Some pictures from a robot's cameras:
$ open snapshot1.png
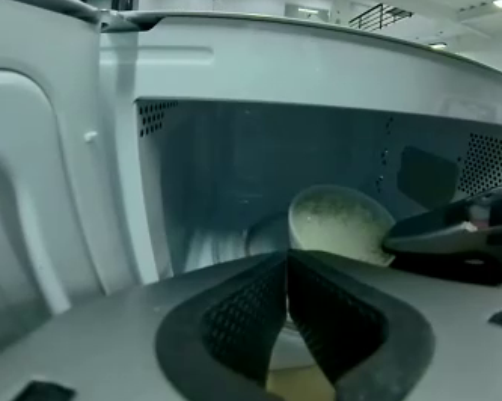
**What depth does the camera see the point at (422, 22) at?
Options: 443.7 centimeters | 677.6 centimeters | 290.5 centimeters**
290.5 centimeters

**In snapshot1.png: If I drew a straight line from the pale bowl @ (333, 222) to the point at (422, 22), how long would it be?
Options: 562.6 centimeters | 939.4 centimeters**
562.6 centimeters

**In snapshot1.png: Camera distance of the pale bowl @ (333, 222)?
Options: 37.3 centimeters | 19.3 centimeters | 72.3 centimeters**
19.3 centimeters

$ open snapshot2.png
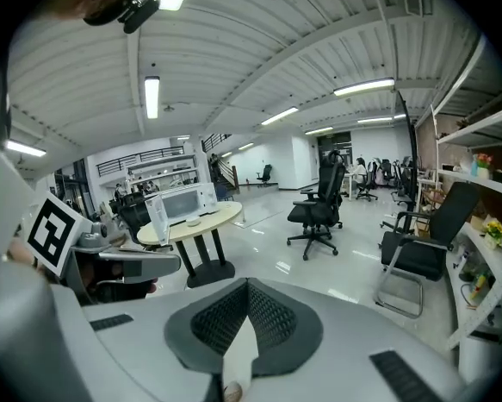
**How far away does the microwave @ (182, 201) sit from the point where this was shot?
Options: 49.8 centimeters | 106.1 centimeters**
106.1 centimeters

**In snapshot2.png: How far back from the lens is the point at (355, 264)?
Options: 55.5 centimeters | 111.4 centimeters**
111.4 centimeters

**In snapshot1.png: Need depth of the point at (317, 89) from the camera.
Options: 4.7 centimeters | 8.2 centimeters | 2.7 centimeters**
8.2 centimeters

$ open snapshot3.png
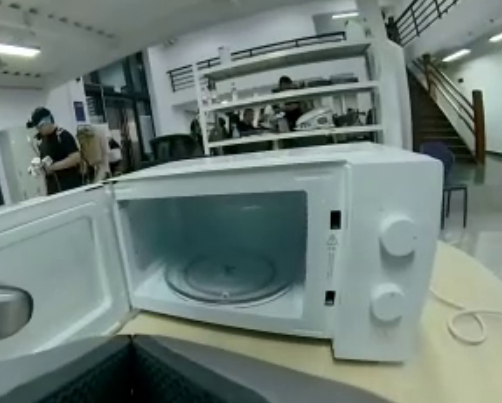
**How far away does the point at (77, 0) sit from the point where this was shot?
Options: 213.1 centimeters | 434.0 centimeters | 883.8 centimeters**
213.1 centimeters

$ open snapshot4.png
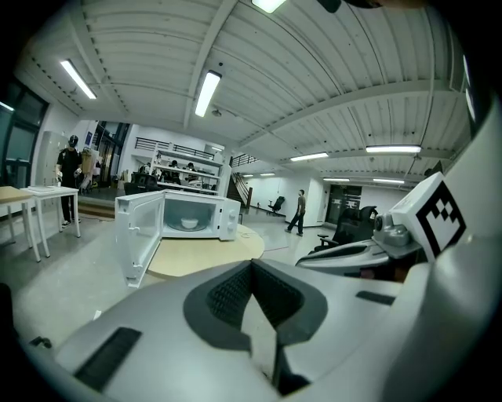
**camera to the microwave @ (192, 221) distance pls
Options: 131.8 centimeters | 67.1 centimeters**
67.1 centimeters

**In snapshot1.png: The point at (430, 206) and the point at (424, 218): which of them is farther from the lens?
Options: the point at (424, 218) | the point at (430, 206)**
the point at (430, 206)

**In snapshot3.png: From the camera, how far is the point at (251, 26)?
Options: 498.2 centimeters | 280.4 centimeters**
498.2 centimeters

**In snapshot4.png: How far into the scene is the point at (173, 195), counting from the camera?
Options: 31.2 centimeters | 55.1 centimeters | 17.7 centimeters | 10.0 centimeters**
55.1 centimeters

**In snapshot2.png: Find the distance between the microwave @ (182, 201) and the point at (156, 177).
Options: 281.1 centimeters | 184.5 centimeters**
281.1 centimeters

